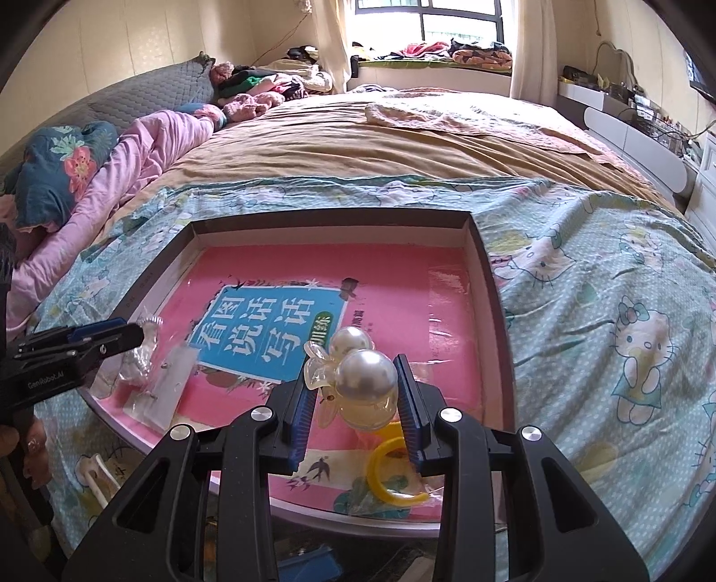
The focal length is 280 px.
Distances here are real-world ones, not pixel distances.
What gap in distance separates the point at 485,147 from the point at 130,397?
25.00 inches

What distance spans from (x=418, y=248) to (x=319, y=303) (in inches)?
4.05

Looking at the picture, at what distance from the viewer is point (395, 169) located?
385 millimetres

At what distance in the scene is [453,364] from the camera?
0.160 m

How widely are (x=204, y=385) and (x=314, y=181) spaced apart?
322 millimetres

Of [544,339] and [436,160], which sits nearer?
[544,339]

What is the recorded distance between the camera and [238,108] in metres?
1.126

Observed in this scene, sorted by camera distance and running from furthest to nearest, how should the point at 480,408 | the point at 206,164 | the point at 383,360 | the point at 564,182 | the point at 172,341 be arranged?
the point at 206,164 > the point at 564,182 > the point at 172,341 > the point at 480,408 > the point at 383,360

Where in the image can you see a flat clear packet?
(166, 394)

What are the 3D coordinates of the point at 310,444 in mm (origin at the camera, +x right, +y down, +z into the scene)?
(-25, 83, 135)

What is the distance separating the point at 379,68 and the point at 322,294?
9.003 feet

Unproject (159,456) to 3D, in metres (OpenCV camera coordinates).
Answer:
(-0.051, 0.042, 0.048)

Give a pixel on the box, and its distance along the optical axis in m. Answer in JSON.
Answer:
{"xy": [485, 295], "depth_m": 0.168}

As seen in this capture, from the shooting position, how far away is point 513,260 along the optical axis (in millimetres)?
213

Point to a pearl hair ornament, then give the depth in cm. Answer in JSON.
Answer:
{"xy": [365, 376], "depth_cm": 9.5}

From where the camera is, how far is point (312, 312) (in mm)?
199

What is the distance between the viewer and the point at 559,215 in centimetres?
23.8

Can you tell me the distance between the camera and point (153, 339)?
0.601ft

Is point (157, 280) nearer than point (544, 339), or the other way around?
point (544, 339)

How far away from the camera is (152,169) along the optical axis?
661 millimetres
